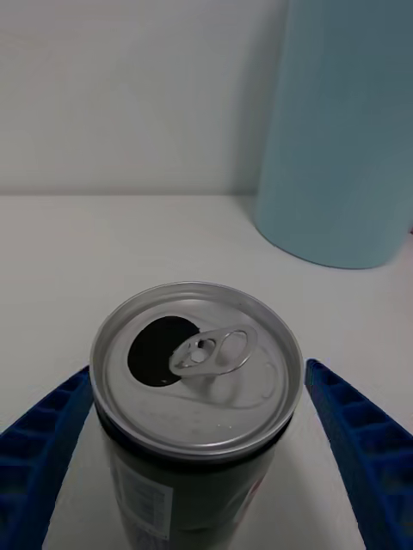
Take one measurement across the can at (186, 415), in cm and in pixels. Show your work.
True size ≈ 4.4 cm
Edge pixels: (99, 415), (291, 415)
Size in pixels = 291 − 99 = 192 px
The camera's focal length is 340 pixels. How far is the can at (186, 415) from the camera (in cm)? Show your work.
Distance from the camera = focal length × true size / size in pixels = 340 × 4.4 / 192 = 7.8 cm
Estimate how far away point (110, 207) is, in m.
0.355
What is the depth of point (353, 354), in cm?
22.2
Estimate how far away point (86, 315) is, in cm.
23.2
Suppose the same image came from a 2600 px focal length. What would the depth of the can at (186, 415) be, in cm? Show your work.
Distance from the camera = focal length × true size / size in pixels = 2600 × 4.4 / 192 = 59.6 cm
